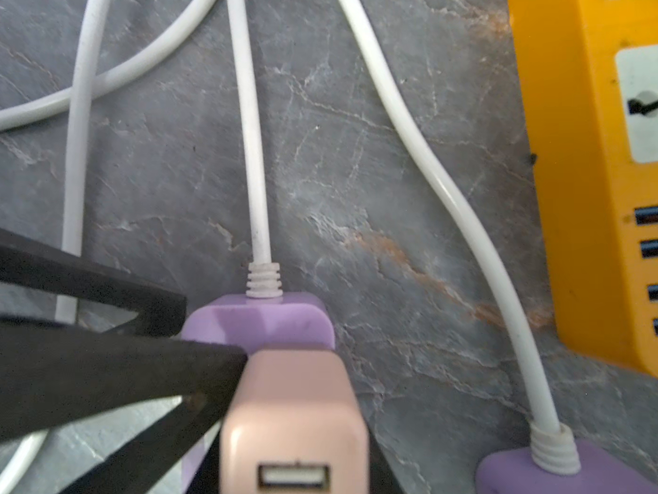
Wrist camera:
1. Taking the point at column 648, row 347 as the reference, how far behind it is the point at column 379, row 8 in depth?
about 1.2 inches
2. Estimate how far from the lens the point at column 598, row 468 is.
about 4.7 inches
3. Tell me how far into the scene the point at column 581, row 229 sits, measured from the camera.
about 4.7 inches
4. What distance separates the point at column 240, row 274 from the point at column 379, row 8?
about 4.7 inches
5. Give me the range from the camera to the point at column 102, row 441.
about 4.8 inches
